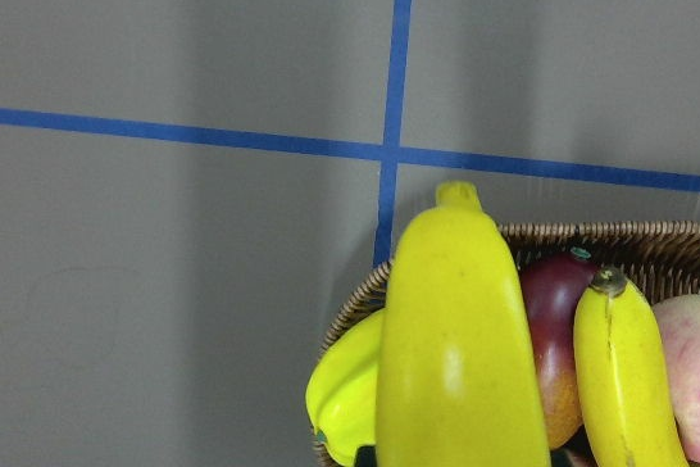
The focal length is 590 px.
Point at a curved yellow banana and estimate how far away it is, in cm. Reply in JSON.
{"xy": [631, 429], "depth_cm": 25.9}
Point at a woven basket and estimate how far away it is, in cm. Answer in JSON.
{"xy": [673, 258], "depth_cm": 33.8}
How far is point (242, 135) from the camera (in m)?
0.358
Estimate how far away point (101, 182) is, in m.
0.369
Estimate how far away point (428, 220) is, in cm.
18.1
